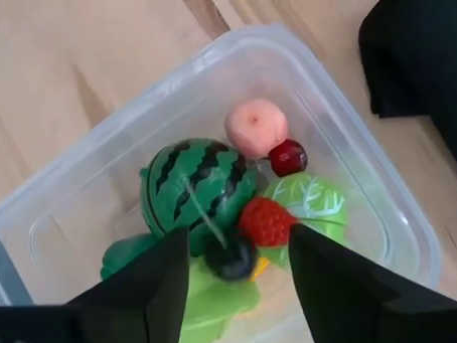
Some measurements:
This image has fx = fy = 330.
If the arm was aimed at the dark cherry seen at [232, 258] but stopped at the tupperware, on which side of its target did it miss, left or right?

left

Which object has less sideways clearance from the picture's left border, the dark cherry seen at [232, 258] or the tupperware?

the tupperware

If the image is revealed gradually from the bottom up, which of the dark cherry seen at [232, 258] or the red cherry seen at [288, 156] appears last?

the red cherry

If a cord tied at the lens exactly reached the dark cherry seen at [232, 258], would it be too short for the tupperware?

yes

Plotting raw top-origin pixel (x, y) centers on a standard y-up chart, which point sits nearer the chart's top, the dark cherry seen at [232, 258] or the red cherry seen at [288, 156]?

the dark cherry

